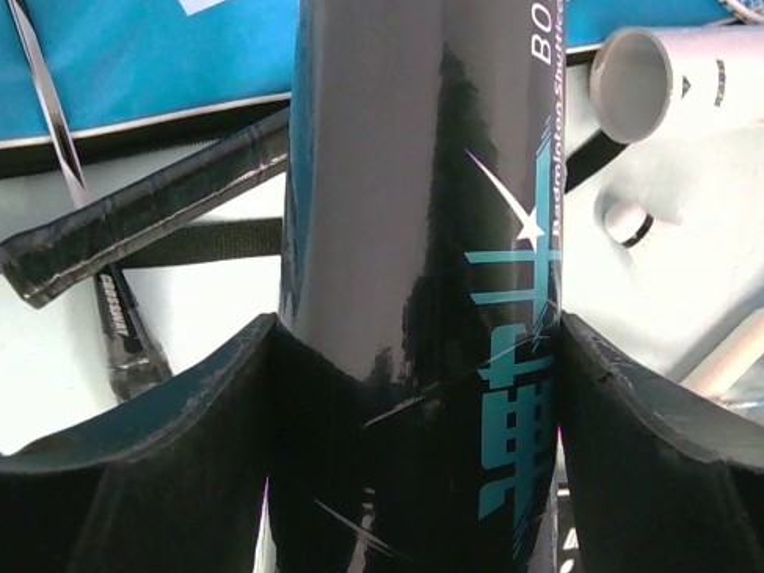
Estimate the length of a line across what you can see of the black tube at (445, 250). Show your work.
True size ~ 5.6 cm
Edges: (284, 248), (558, 253)
Size in the image = sqrt((558 - 284)**2 + (253 - 248)**2) = 274 px
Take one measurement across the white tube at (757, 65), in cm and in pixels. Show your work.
True size ~ 5.7 cm
Edges: (757, 27), (759, 121)
Size in the image = sqrt((759 - 757)**2 + (121 - 27)**2) = 94 px
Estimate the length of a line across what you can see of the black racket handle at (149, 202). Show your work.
True size ~ 2.5 cm
Edges: (138, 180), (165, 235)
Size in the image = sqrt((165 - 138)**2 + (235 - 180)**2) = 61 px
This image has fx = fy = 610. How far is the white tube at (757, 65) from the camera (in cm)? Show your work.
Distance = focal length * true size / size in the image = 610 * 5.7 / 94 = 37.0 cm
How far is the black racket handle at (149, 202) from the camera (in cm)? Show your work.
Distance = focal length * true size / size in the image = 610 * 2.5 / 61 = 25.0 cm
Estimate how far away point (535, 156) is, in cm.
12.3
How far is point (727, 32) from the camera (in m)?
0.361
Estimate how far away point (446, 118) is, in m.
0.114
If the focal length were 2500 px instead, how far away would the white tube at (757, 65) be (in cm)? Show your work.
Distance = focal length * true size / size in the image = 2500 * 5.7 / 94 = 151.6 cm
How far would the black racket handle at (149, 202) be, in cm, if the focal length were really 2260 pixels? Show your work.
Distance = focal length * true size / size in the image = 2260 * 2.5 / 61 = 92.6 cm
